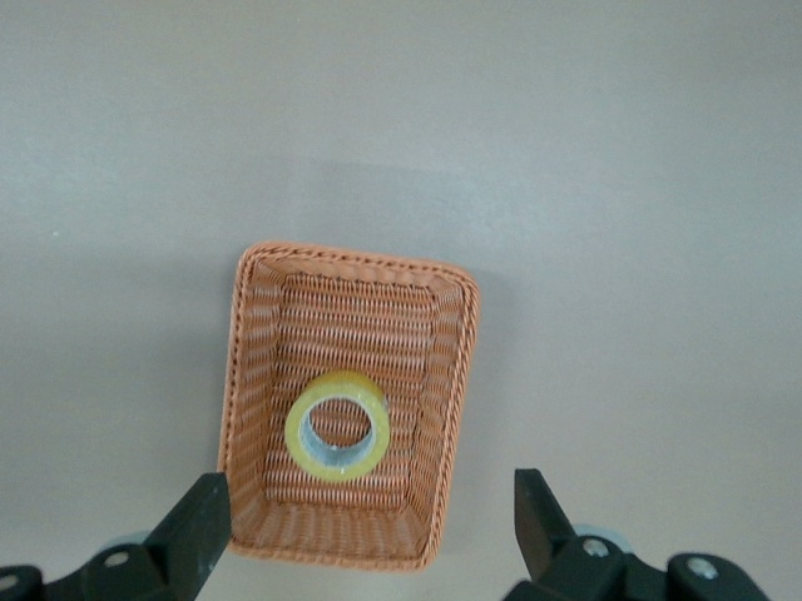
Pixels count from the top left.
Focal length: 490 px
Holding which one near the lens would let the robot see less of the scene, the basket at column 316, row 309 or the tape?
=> the basket
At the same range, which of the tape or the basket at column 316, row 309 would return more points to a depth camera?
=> the basket
